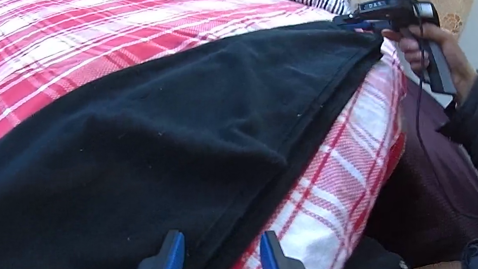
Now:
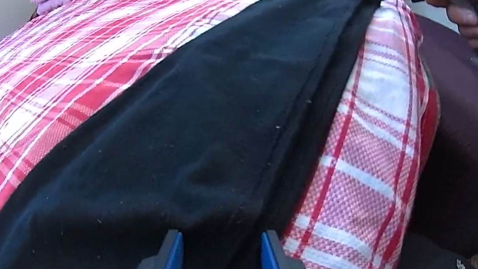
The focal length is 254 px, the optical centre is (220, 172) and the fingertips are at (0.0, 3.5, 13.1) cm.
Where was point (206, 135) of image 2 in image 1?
[248, 102]
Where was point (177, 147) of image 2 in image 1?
[226, 103]
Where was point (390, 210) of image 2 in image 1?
[362, 193]
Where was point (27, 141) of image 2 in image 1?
[65, 65]
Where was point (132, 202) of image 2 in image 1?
[190, 128]
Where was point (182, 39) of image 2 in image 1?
[224, 32]
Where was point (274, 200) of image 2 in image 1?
[291, 159]
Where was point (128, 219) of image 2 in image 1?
[184, 139]
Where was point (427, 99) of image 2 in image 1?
[397, 137]
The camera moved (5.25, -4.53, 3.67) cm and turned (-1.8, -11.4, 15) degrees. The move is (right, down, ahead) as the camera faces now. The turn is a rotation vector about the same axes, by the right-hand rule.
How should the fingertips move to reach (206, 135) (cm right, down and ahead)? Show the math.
Match in image 1: (248, 102)
Lens distortion: small
With the camera's turn undone = (248, 102) rotated by (1.8, 11.4, -15) degrees = (279, 79)
Disparity in x = 279 - 206 = 73 px
Pixels from centre = 279 - 220 = 59 px
Depth = (focal length × move right - pixels from centre × move ahead) / disparity = (254 × 5.25 - 59 × 3.67) / 73 = (1333.5 - 216.53) / 73 = 1116.97 / 73 = 15.3 cm
Right of the camera = (x - centre x) × depth / focal length = (206 - 220) × 15.3 / 254 = -0.8 cm
Down from the camera = (y - centre y) × depth / focal length = (135 - 172) × 15.3 / 254 = -2.2 cm
Offset = (right, down, depth) - fingertips = (-0.8, -2.2, 15.3) - (0.0, 3.5, 13.1) = (-0.8, -5.7, 2.2) cm
Between the fingers? no
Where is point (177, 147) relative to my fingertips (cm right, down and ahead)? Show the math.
Match in image 1: (226, 103)
Lens distortion: small
With the camera's turn undone = (226, 103) rotated by (1.8, 11.4, -15) degrees = (257, 87)
Disparity in x = 257 - 177 = 80 px
Pixels from centre = 257 - 220 = 37 px
Depth = (focal length × move right - pixels from centre × move ahead) / disparity = (254 × 5.25 - 37 × 3.67) / 80 = (1333.5 - 135.79) / 80 = 1197.71 / 80 = 15.0 cm
Right of the camera = (x - centre x) × depth / focal length = (177 - 220) × 15.0 / 254 = -2.5 cm
Down from the camera = (y - centre y) × depth / focal length = (147 - 172) × 15.0 / 254 = -1.5 cm
Offset = (right, down, depth) - fingertips = (-2.5, -1.5, 15.0) - (0.0, 3.5, 13.1) = (-2.5, -5.0, 1.9) cm
Between the fingers? no
